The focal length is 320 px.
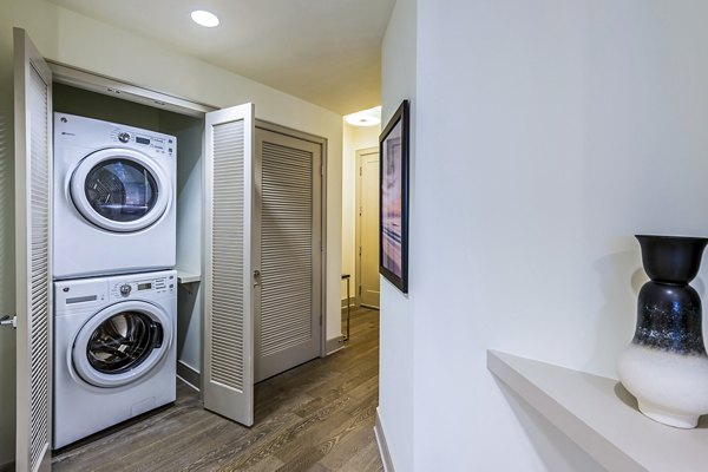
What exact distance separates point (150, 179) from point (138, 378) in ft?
4.33

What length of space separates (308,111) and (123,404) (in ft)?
8.78

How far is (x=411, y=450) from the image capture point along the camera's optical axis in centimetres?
137

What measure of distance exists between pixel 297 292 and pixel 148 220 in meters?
1.39

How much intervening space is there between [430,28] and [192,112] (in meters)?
1.76

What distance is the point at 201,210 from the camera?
2404 millimetres

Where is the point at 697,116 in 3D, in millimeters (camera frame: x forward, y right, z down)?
(807, 863, -300)

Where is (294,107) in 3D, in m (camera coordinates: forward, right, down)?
(2.92, -0.54, -1.16)

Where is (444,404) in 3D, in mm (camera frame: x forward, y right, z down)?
(1280, 359, 669)

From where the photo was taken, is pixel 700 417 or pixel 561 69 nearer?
pixel 700 417

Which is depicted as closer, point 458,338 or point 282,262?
point 458,338

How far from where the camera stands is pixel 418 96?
1.31 metres

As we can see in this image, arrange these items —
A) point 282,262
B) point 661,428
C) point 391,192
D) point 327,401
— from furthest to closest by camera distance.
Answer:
point 282,262 → point 327,401 → point 391,192 → point 661,428

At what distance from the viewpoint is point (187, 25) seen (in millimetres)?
1866

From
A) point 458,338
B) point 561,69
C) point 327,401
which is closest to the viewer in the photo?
point 561,69

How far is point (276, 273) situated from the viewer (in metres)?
2.88

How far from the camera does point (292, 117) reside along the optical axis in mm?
2900

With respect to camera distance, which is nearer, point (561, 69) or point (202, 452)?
point (561, 69)

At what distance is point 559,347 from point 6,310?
2.55 meters

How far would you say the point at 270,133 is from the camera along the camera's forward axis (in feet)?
9.09

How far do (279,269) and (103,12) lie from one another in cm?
203

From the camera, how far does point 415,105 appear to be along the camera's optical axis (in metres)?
1.32

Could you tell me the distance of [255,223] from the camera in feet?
8.77
